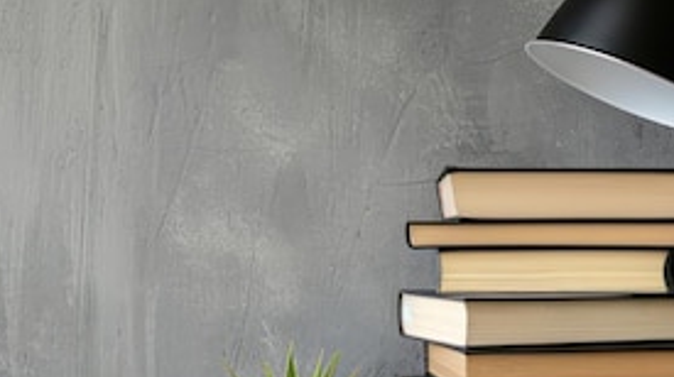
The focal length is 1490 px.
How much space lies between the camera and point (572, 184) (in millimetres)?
1293

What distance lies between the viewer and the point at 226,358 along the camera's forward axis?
56.7 inches

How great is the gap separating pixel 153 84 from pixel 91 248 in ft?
0.56

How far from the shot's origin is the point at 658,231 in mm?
1287

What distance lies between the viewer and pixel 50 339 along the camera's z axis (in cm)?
143

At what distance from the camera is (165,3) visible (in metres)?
1.44

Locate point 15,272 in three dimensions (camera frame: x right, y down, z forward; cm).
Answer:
(-31, 8, 143)

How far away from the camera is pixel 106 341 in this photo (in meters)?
1.44

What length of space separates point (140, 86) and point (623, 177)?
47cm

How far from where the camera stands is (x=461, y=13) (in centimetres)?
146

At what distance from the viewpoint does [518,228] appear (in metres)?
1.28

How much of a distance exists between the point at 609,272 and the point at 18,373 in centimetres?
57

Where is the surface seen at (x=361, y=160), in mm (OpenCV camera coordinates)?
(24, -27, 1449)

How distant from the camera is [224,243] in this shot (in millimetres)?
1442

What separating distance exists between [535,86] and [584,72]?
0.41 feet

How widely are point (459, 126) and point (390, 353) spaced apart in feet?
0.75

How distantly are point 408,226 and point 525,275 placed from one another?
0.38ft

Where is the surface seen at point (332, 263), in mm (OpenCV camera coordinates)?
(-5, 72, 1445)
